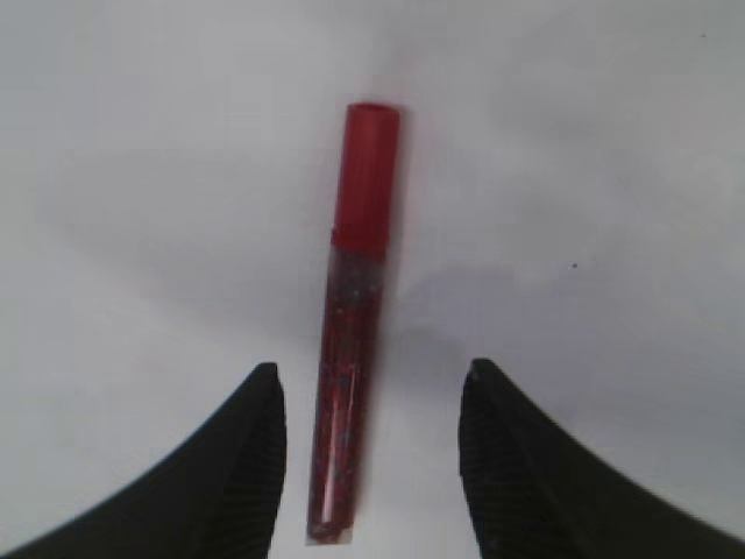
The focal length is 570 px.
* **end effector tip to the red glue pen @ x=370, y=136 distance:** 5cm.
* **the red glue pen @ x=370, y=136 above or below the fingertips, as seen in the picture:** Above.
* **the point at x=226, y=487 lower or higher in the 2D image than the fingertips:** Lower.
